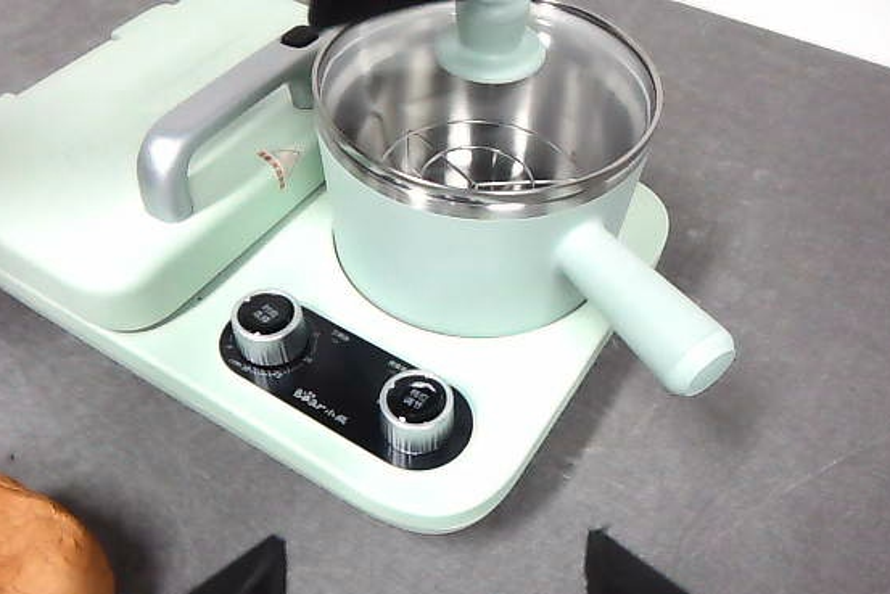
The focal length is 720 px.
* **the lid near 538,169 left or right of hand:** right
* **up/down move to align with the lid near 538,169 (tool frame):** up 4 centimeters
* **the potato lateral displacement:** left 18 centimeters
